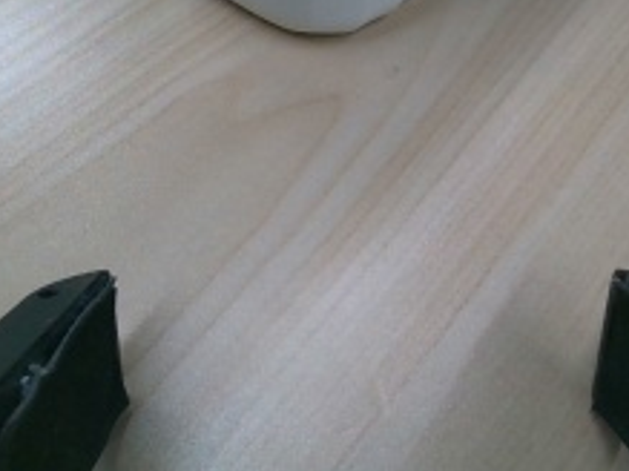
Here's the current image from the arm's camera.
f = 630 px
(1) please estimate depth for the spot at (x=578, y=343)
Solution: 4.4 in
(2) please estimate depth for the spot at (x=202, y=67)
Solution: 5.7 in
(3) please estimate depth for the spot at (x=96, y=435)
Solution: 3.1 in
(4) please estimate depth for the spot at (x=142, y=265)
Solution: 4.6 in
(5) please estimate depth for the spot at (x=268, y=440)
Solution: 4.0 in
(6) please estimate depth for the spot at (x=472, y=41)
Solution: 5.9 in
